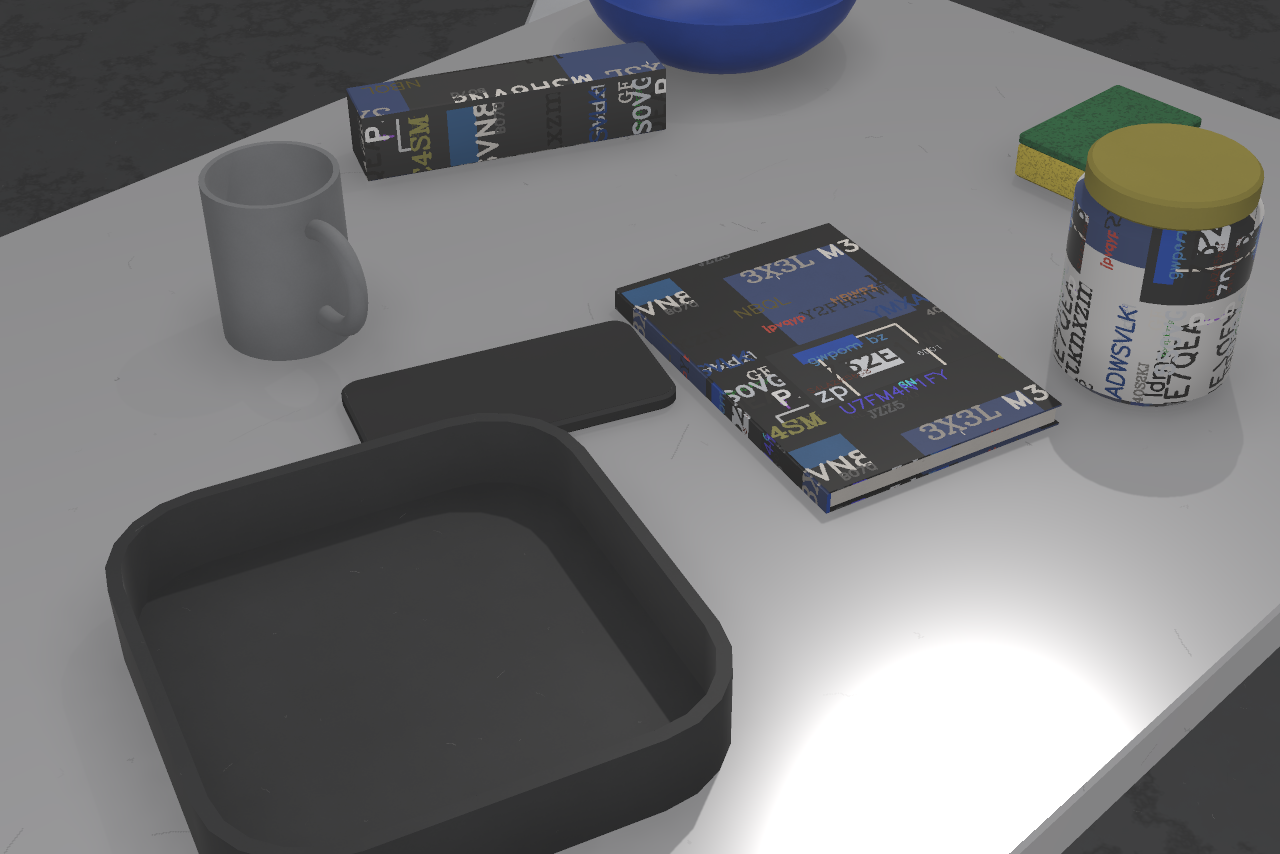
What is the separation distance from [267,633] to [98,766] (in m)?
0.089

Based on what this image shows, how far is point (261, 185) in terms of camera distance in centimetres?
93.8

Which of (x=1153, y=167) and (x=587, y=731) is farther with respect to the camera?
(x=1153, y=167)

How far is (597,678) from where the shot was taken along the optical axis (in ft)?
2.426

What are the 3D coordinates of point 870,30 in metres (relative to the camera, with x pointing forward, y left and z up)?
(1.232, -0.153, 0.264)

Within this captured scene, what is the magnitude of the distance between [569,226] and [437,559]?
0.290 m

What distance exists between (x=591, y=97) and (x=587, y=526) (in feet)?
1.203

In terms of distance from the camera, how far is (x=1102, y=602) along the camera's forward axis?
77.8 cm

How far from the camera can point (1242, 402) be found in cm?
89.1

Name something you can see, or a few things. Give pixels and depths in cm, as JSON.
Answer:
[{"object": "box", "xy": [506, 109], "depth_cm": 107.6}, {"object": "mug", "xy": [281, 250], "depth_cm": 88.9}]

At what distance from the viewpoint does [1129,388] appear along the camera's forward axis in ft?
2.883

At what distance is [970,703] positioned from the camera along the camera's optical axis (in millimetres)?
731

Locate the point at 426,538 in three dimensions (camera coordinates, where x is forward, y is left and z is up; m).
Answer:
(0.810, 0.093, -0.049)

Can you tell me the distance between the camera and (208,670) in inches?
29.33

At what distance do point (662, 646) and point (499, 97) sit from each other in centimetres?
43.2

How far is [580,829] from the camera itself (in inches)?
26.41

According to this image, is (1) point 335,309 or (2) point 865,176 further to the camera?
(2) point 865,176

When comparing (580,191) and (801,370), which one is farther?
(580,191)
